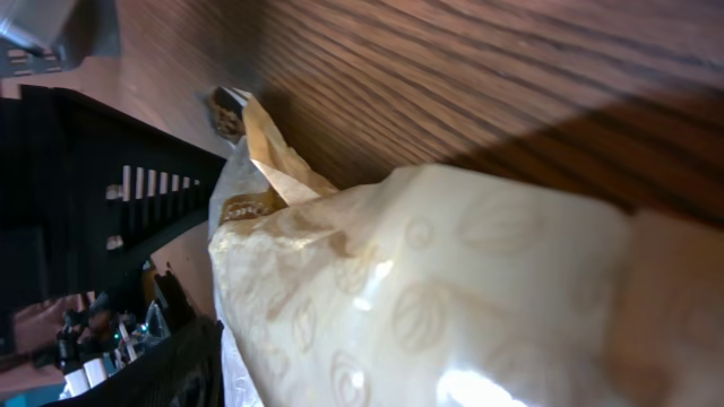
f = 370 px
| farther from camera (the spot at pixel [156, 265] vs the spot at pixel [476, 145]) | spot at pixel [156, 265] |
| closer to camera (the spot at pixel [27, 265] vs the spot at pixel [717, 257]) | spot at pixel [717, 257] |
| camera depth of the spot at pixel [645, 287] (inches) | 3 |
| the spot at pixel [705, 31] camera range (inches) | 2 |
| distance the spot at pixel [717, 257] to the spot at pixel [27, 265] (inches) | 6 |
